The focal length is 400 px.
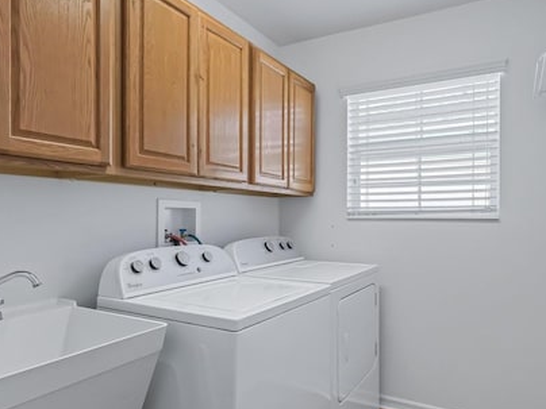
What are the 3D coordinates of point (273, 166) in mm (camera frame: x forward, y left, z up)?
(2355, -11, 217)

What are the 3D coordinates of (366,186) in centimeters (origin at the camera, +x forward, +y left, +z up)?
(270, -64, 12)

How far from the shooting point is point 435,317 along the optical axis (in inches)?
95.2

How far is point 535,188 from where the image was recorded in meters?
2.17

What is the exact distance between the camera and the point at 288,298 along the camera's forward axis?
155 centimetres

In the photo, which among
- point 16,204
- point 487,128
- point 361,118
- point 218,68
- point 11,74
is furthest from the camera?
point 361,118

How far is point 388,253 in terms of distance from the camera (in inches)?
102

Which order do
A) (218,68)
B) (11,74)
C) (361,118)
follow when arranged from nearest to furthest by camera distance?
1. (11,74)
2. (218,68)
3. (361,118)

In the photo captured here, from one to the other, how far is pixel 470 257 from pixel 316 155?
1.22 meters

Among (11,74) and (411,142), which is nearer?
(11,74)

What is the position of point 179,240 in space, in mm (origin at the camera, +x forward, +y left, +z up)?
(2085, 474, -190)

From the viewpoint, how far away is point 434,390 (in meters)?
2.40

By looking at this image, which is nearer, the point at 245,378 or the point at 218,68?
the point at 245,378

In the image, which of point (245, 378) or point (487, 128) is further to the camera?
point (487, 128)

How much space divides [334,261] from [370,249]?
0.28m

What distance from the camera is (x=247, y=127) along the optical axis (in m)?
2.16

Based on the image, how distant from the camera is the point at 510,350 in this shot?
2.20 meters

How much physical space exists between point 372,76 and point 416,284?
1398 mm

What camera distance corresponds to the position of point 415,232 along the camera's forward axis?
8.21 ft

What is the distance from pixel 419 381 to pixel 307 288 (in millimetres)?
1263

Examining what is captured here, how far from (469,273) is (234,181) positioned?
1.49m

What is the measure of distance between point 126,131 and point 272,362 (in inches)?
38.4

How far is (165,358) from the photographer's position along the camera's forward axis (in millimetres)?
1413
